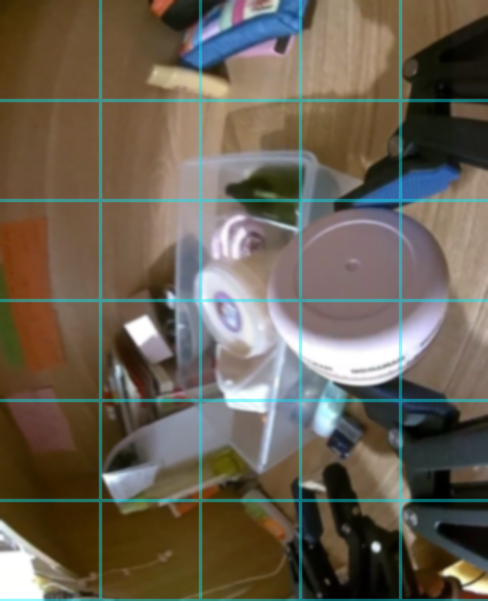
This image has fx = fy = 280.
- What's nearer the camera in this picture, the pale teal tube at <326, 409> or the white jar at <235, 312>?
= white jar
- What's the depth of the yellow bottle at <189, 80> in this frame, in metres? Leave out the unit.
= 0.250
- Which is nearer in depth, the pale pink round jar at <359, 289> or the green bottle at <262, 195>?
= pale pink round jar
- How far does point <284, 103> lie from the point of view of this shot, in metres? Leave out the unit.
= 0.224
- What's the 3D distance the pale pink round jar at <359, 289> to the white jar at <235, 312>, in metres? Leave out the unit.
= 0.103
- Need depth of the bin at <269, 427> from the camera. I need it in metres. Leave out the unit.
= 0.203
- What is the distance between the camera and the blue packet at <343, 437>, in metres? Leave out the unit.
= 0.229
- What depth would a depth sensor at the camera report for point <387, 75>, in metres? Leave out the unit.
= 0.139
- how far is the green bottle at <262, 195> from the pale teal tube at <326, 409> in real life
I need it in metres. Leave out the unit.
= 0.185
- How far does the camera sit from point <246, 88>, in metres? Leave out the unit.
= 0.259
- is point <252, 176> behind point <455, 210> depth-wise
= Yep.
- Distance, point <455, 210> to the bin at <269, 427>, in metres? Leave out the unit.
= 0.201
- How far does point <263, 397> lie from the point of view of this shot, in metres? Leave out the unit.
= 0.190
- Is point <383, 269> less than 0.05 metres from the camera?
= Nope.
